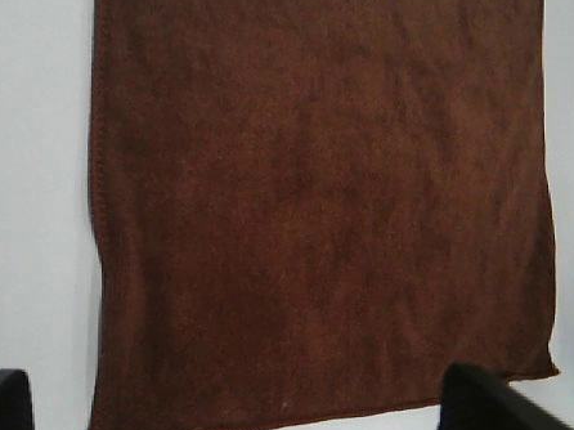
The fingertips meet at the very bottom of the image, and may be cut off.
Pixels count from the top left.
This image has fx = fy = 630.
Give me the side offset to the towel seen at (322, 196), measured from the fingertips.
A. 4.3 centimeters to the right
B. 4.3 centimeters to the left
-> A.
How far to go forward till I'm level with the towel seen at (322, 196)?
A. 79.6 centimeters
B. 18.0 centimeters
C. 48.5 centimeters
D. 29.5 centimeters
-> B.
